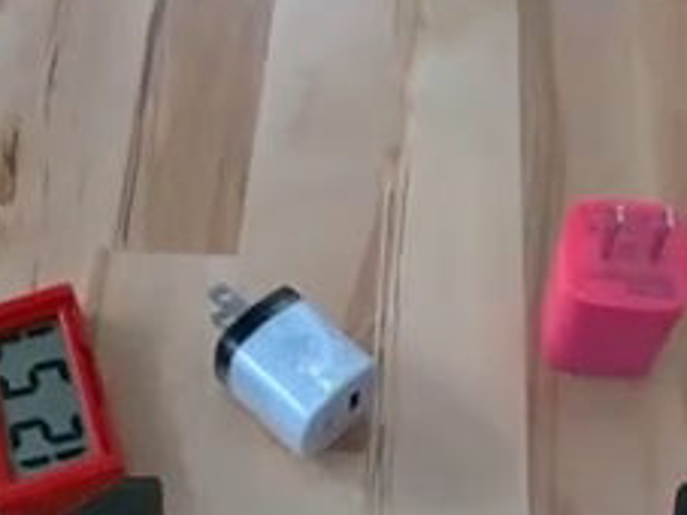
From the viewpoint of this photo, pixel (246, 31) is 36.6 cm away.
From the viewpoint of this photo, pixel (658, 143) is 33.5 cm away.
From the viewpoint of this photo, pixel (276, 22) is 36.8 cm away.
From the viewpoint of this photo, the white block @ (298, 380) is 25.0 cm away.
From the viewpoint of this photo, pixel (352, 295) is 30.0 cm away.
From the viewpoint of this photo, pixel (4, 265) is 30.8 cm away.
